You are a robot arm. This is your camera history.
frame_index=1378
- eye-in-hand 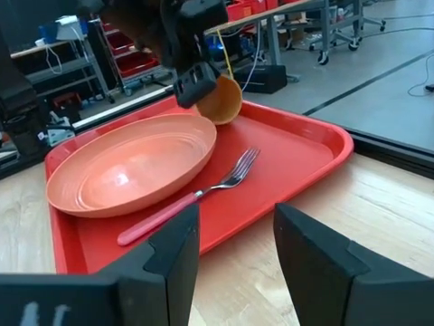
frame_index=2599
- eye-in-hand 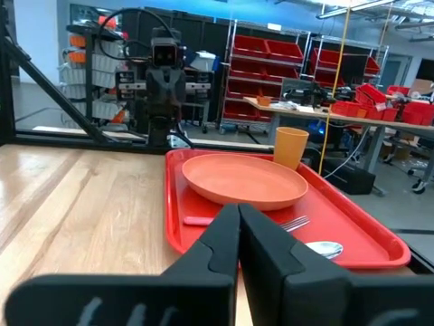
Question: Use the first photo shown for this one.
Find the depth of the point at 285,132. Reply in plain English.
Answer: The camera sees the point at 285,132 at a depth of 0.43 m.

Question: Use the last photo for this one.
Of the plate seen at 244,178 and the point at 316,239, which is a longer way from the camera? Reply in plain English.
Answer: Comparing the plate seen at 244,178 with the point at 316,239, the object at greater depth is the plate seen at 244,178.

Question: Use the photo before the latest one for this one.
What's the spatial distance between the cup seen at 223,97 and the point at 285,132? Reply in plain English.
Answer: As the crow flies, the cup seen at 223,97 to the point at 285,132 is 0.12 m.

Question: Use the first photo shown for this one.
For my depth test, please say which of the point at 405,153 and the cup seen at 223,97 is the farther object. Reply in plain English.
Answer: Out of the point at 405,153 and the cup seen at 223,97, the one further from the camera is the cup seen at 223,97.

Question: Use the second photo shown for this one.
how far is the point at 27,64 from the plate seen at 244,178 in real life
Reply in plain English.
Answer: Between the plate seen at 244,178 and the point at 27,64, the distance is 0.52 m.

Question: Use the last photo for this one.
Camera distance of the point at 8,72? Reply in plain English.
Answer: Seen from the camera, the point at 8,72 lies at a depth of 0.62 m.

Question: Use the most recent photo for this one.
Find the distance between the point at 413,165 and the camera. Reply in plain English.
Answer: The estimated depth of the point at 413,165 from the camera is 3.96 m.

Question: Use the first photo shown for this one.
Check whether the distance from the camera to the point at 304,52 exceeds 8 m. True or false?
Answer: False

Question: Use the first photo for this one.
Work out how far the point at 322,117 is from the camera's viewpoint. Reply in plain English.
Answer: The z-distance from the camera to the point at 322,117 is 2.32 m.

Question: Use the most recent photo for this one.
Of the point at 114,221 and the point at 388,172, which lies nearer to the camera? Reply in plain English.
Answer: When the point at 114,221 and the point at 388,172 are compared by distance to the camera, the closer is the point at 114,221.

